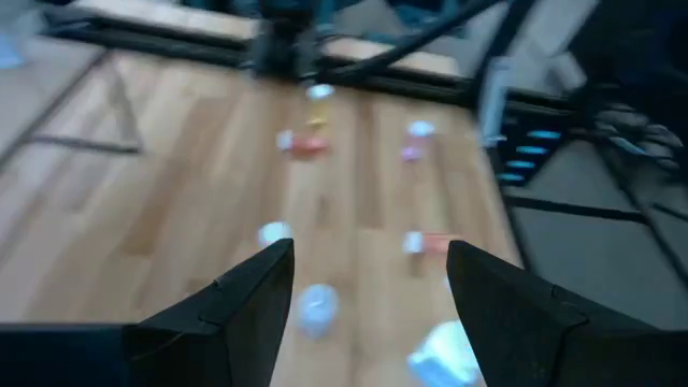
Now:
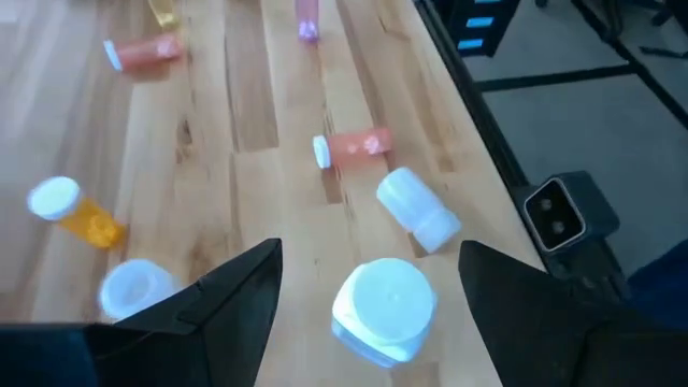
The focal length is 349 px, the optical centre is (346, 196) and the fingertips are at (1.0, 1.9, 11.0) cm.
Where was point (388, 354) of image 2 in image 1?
[459, 376]
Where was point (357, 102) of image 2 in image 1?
[437, 211]
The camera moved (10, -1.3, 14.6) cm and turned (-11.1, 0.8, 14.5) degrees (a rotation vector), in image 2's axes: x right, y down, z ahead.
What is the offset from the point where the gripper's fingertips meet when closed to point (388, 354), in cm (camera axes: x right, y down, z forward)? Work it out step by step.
Same point in image 1: (459, 376)
Lens distortion: small
With the camera's turn undone = (459, 376) rotated by (11.1, -0.8, -14.5) degrees = (477, 267)
Disparity in x = 477 - 388 = 89 px
Pixels from centre = 477 - 346 = 131 px
Depth = (focal length * move right - pixels from centre * move ahead) / disparity = (349 * 10 - 131 * 14.6) / 89 = (3490 - 1912.6) / 89 = 1577.4 / 89 = 17.7 cm
Right of the camera = (x - centre x) * depth / focal length = (388 - 346) * 17.7 / 349 = 2.1 cm
Down from the camera = (y - centre y) * depth / focal length = (354 - 196) * 17.7 / 349 = 8.0 cm
From the fingertips = (right, down, depth) - fingertips = (2.1, 8.0, 17.7) - (1.0, 1.9, 11.0) = (1.1, 6.1, 6.7) cm
Between the fingers? no
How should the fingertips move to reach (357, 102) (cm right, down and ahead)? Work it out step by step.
Same point in image 1: (437, 211)
Lens distortion: small
With the camera's turn undone = (437, 211) rotated by (11.1, -0.8, -14.5) degrees = (426, 121)
Disparity in x = 426 - 357 = 69 px
Pixels from centre = 426 - 346 = 80 px
Depth = (focal length * move right - pixels from centre * move ahead) / disparity = (349 * 10 - 80 * 14.6) / 69 = (3490 - 1168) / 69 = 2322 / 69 = 33.7 cm
Right of the camera = (x - centre x) * depth / focal length = (357 - 346) * 33.7 / 349 = 1.1 cm
Down from the camera = (y - centre y) * depth / focal length = (102 - 196) * 33.7 / 349 = -9.1 cm
From the fingertips = (right, down, depth) - fingertips = (1.1, -9.1, 33.7) - (1.0, 1.9, 11.0) = (0.1, -11.0, 22.7) cm
Between the fingers? no
